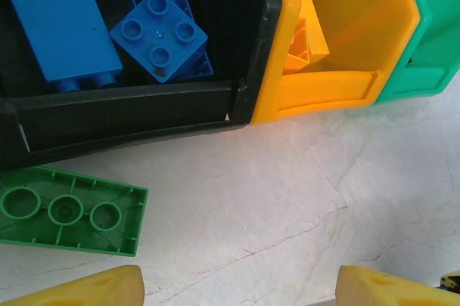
Question: If this photo were flipped vertically, would the green lego located at [54, 208] appear on the right or left side of the gripper?
A) left
B) right
Answer: A

Question: If the left side of the image is trimmed away right up to the gripper, is the green lego located at [54, 208] removed?
A) no
B) yes
Answer: B

Question: Where would you grab the blue brick located at [61, 20], its right or left side, to pull it out toward the nearest side edge of the image?
A) right
B) left
Answer: B

